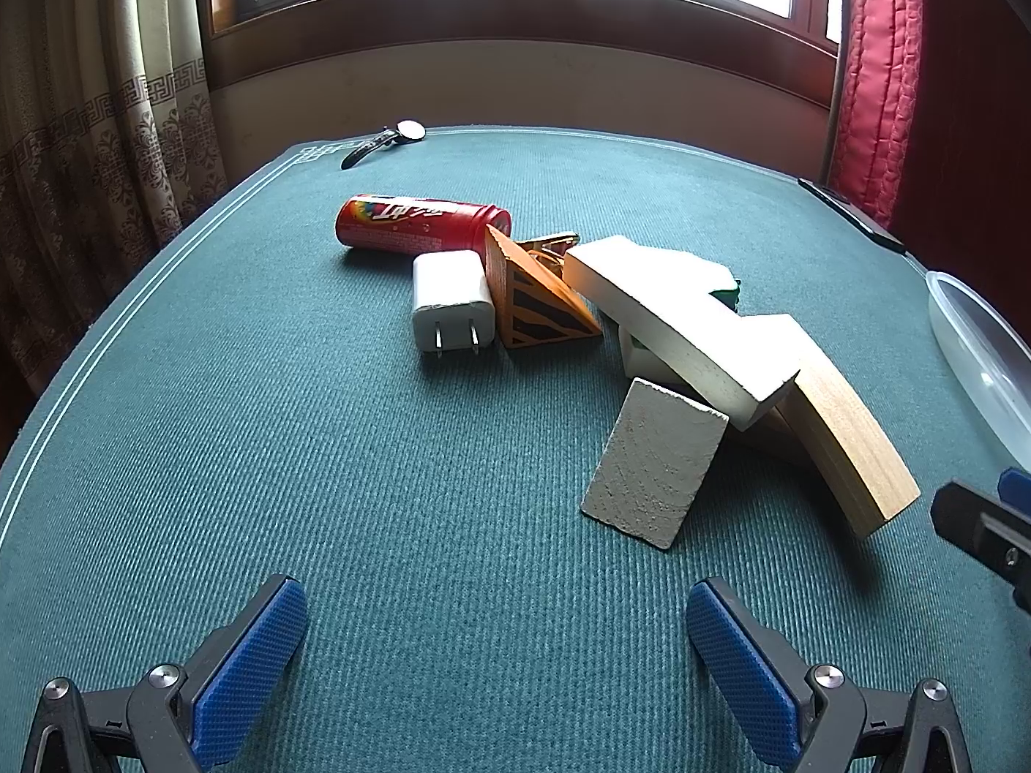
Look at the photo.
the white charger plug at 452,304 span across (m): 0.03
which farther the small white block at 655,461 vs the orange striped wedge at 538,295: orange striped wedge
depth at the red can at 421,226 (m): 0.20
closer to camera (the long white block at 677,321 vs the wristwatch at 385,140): long white block
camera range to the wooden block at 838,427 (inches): 4
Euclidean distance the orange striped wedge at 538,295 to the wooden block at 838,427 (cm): 11
